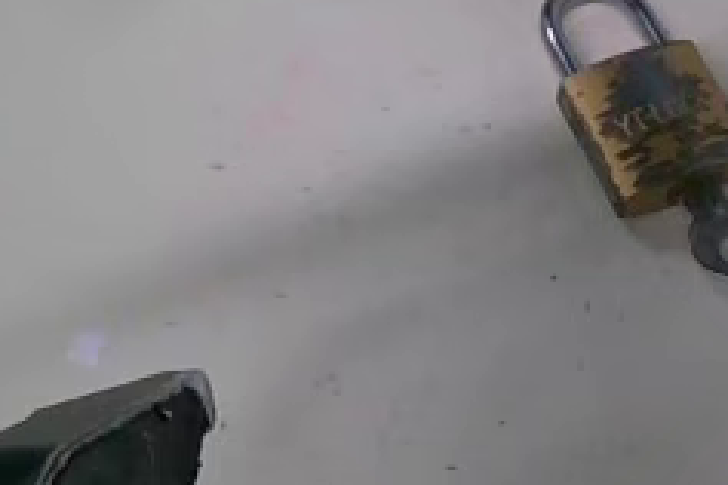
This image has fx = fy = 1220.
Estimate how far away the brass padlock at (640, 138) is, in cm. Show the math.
True size ≈ 2.1 cm
Opposite edges: (592, 165), (724, 93)
Size in the image = √((724 - 592)² + (165 - 93)²) = 150 px
Distance from the camera = focal length × true size / size in the image = 1220 × 2.1 / 150 = 17.1 cm
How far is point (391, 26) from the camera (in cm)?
18.6
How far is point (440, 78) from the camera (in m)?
0.183
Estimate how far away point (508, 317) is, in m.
0.169
